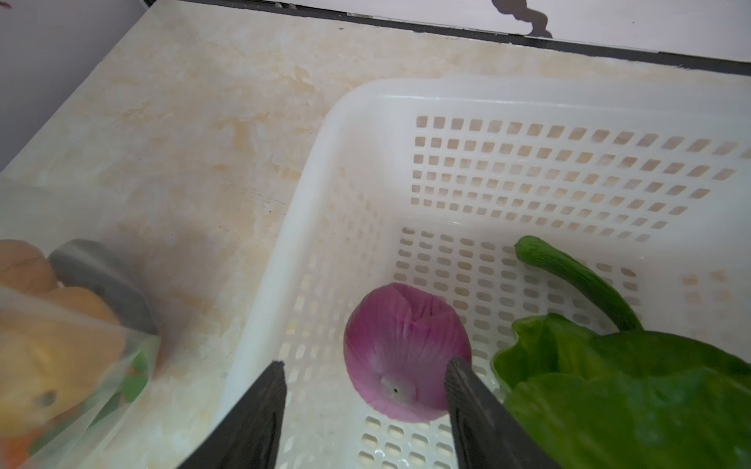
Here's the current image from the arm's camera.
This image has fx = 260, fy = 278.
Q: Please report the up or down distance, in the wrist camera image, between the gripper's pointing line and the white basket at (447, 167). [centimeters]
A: According to the wrist camera, the white basket sits relative to the claw's center line at 3.7 centimeters up.
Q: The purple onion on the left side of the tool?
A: No
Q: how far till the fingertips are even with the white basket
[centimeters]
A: Along where the gripper points, the separation between its tips and the white basket is 12.0 centimeters.
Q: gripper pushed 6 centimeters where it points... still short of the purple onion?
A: No
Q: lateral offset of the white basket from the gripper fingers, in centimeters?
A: The sideways correction needed to align the end effector with the white basket is 6.0 centimeters to the right.
